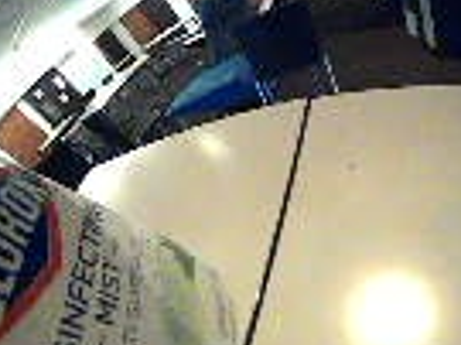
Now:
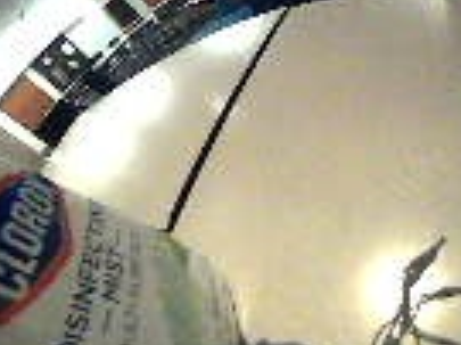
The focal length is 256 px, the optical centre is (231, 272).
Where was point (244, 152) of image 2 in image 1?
[305, 268]
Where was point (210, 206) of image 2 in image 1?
[286, 311]
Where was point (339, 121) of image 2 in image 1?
[373, 251]
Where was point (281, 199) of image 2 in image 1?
[340, 312]
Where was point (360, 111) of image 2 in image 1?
[386, 243]
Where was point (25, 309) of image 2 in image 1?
moved
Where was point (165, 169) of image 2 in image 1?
[235, 269]
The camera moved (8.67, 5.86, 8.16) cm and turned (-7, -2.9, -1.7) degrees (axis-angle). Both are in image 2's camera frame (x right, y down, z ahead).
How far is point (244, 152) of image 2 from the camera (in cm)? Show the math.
In image 1: (305, 268)
Lens distortion: too large to triangulate
Depth ~ 19.1 cm
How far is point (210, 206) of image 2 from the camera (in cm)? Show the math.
In image 1: (286, 311)
Lens distortion: small
With the camera's turn undone = (286, 311) rotated by (7, 2.9, 1.7) degrees = (298, 282)
Disparity in x = 298 - 210 = 88 px
Pixels from centre = 298 - 231 = 67 px
Depth = (focal length * move right - pixels from centre * move ahead) / disparity = (256 * 8.67 - 67 * 8.16) / 88 = (2219.52 - 546.72) / 88 = 1672.8 / 88 = 19.0 cm
